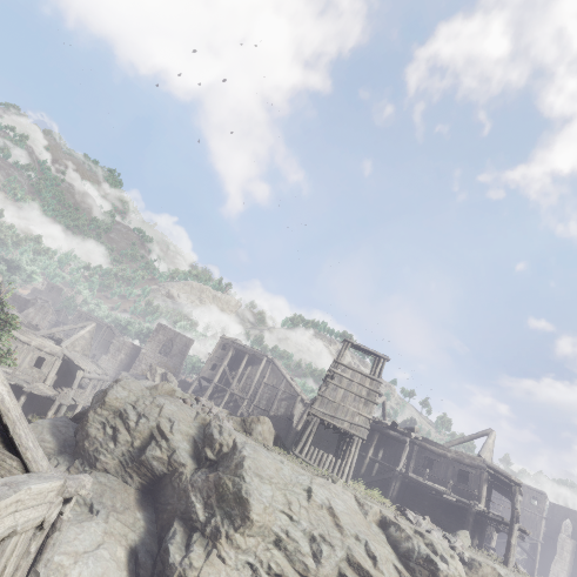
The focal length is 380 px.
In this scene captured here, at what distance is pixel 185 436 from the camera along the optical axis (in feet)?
54.1

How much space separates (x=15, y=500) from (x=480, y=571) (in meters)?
19.8

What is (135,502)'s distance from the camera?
48.6 ft

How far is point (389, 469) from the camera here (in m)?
28.9

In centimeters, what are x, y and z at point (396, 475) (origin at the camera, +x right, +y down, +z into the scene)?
(751, 1325, 2634)

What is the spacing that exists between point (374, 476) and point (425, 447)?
4850 millimetres

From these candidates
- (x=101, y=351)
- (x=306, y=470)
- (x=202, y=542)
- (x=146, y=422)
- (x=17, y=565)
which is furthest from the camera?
(x=101, y=351)

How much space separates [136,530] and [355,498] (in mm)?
9609

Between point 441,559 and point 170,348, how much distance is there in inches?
2063

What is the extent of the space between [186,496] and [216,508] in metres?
1.43

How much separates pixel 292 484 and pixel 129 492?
22.3 feet

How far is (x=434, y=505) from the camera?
26407mm

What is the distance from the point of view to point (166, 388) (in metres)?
19.0

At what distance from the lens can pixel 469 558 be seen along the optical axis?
1782 centimetres

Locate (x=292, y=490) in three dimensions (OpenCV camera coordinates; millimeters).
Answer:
(109, 8317, 15038)

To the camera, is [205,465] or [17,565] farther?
[205,465]

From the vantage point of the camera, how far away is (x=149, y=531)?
45.3 ft

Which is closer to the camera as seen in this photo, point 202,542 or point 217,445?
point 202,542

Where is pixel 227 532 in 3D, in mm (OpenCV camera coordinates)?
(-2157, 8591, 12679)

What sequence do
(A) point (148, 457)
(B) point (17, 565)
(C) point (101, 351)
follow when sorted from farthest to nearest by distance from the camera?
(C) point (101, 351) → (A) point (148, 457) → (B) point (17, 565)

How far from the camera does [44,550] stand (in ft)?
27.2

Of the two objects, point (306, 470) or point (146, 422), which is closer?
point (146, 422)

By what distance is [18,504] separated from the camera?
18.3 feet
